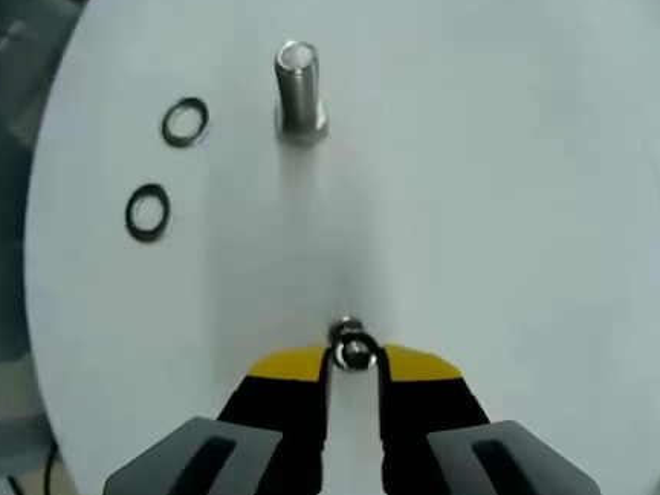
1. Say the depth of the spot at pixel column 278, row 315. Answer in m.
0.169 meters
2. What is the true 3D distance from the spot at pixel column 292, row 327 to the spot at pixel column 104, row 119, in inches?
7.5 inches
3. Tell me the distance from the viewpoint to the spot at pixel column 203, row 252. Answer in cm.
17.1 centimeters
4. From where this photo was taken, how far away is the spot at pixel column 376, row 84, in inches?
7.2 inches
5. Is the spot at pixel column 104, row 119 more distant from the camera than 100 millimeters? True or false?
True
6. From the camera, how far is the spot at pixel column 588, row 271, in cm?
17.6 centimeters
